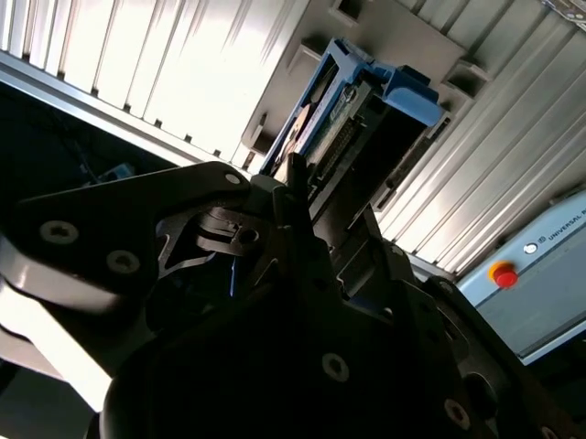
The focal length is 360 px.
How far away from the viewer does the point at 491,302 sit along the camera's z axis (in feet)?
1.772

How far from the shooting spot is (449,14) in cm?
37.8

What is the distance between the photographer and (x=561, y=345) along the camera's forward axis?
0.589 metres

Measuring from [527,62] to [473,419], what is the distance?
456 millimetres

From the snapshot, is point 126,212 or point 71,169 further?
point 71,169

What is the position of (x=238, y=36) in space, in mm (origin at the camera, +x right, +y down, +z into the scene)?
(-58, -199, 394)

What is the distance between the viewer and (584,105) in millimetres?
425

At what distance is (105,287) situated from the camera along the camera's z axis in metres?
0.065

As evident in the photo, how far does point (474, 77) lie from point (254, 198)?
1.181ft

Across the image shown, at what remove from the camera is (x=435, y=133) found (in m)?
0.413

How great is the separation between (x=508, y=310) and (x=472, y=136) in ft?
0.934

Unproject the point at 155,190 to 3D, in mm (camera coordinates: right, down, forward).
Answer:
(-35, -7, 92)

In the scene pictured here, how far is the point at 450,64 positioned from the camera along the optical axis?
0.397 metres

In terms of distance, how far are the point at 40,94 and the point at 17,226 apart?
1.511 feet

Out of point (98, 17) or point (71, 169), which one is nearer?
point (98, 17)

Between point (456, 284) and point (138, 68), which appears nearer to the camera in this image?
point (138, 68)

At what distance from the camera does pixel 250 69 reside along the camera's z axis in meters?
0.412
